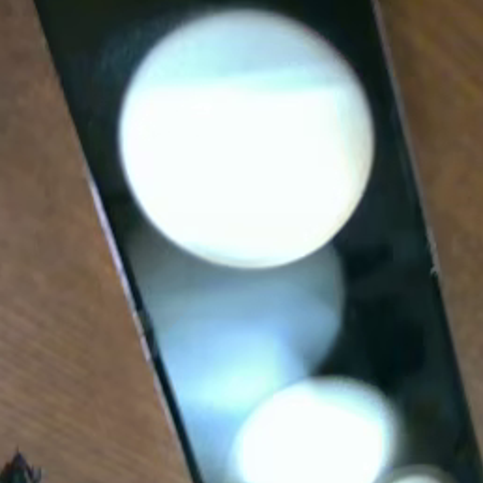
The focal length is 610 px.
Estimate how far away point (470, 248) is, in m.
0.16
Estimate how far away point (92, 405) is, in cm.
15.3
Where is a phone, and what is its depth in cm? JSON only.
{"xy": [218, 51], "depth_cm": 14.0}
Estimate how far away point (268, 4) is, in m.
0.14
